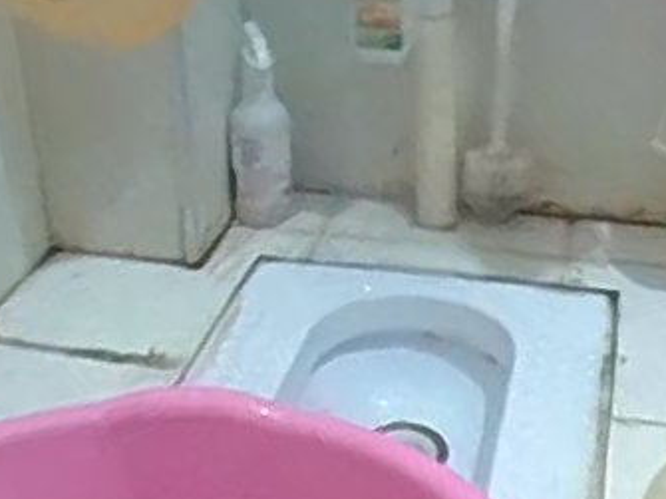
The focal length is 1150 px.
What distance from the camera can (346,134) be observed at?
52.50 inches

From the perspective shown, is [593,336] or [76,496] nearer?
[76,496]

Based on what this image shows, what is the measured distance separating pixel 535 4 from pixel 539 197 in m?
0.239

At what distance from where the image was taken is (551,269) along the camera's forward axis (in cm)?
133.1

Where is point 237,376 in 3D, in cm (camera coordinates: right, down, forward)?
(-9.8, 13.0, 118.3)

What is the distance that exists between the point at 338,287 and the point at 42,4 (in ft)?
1.495

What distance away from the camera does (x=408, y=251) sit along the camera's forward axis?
1354 mm

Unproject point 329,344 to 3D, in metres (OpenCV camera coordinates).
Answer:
(-0.004, 0.104, 1.253)

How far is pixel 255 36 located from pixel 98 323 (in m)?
0.345

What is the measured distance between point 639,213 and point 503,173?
0.622 feet

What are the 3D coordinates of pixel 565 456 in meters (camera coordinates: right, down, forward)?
(0.208, 0.185, 1.022)

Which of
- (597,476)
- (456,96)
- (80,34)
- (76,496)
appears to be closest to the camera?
(76,496)

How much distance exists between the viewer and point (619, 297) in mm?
1261

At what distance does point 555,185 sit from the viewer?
1.375 metres

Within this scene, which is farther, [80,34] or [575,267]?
[575,267]

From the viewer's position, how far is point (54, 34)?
1.095 m

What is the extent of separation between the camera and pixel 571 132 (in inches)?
53.16

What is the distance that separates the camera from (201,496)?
0.757 meters

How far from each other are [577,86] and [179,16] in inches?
18.38

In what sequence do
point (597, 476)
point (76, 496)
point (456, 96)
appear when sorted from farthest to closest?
point (456, 96), point (597, 476), point (76, 496)

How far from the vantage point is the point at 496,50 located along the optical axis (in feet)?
4.155

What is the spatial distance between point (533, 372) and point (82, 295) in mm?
469

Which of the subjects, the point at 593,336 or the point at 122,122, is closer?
the point at 593,336
